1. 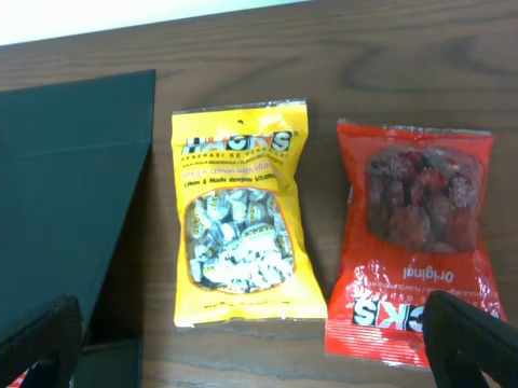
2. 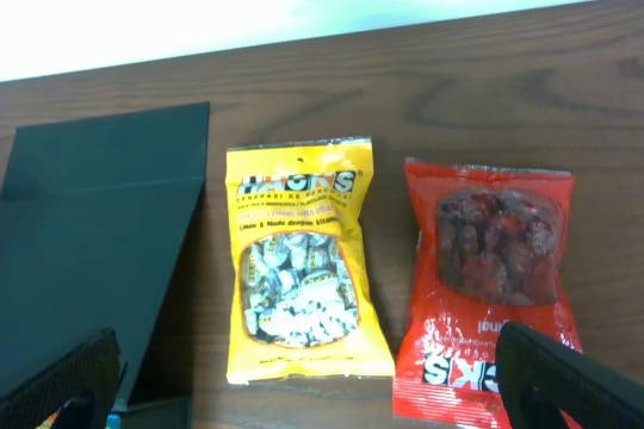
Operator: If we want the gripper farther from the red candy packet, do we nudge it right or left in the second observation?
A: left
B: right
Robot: A: left
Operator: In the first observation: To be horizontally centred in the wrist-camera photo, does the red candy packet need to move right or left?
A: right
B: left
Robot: B: left
